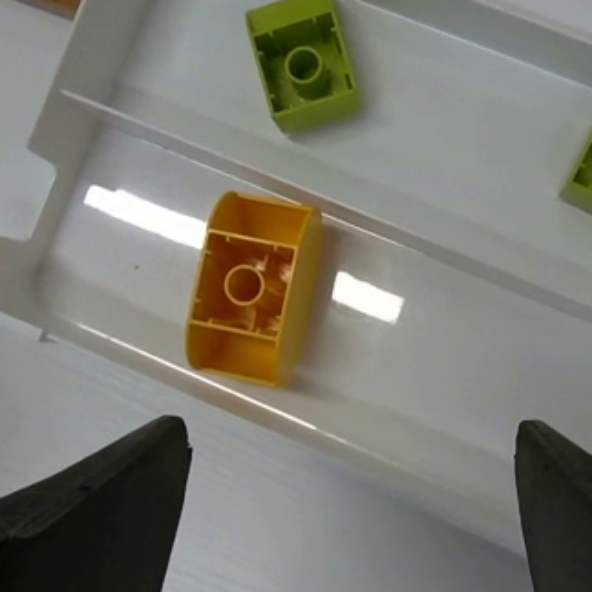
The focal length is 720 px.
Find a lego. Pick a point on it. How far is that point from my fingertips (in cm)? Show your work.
Where the fingertips would meet: pixel (347, 436), depth ≈ 14.9 cm
Lego: pixel (296, 37), depth ≈ 25.6 cm
Ahead = object depth − fingertip depth = 25.6 − 14.9 = 10.7 cm
Right of the fingertips ≈ -2.2 cm
Down from the fingertips ≈ -12.9 cm
Distance = √(ahead² + right² + down²) = √(10.7² + (-2.2)² + (-12.9)²) = 16.9 cm
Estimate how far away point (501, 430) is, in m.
0.265
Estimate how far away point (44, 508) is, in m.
0.096
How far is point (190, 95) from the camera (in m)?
0.276
